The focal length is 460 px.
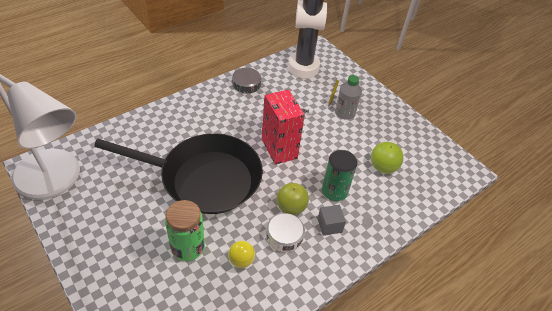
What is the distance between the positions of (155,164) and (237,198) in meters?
0.213

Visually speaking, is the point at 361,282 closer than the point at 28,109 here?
No

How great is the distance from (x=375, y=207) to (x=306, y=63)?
1.675ft

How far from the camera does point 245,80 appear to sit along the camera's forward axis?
4.414ft

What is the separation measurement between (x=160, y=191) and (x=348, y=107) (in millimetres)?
551

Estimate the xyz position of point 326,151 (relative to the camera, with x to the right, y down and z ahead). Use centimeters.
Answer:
(13.5, -1.1, 123.4)

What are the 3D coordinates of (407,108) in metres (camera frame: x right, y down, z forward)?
(0.387, -0.138, 1.366)

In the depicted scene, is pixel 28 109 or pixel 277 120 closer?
pixel 28 109

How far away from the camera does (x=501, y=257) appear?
199.5cm

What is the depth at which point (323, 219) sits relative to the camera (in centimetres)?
104.2

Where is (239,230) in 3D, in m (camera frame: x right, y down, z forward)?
(-0.084, 0.171, 1.057)

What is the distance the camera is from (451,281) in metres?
1.904

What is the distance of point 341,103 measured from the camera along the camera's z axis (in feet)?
4.210

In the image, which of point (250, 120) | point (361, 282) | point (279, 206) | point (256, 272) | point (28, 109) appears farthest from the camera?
point (361, 282)

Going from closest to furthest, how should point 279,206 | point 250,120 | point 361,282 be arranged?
point 279,206, point 250,120, point 361,282

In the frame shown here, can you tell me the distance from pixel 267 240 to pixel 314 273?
4.94 inches

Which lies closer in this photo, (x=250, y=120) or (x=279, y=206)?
(x=279, y=206)

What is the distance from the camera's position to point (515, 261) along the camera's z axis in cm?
198.7

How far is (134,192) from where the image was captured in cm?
110.6

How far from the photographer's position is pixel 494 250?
6.613 ft

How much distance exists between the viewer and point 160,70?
8.675ft

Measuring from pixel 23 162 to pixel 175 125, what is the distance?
0.375 m

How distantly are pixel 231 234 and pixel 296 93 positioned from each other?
512 mm
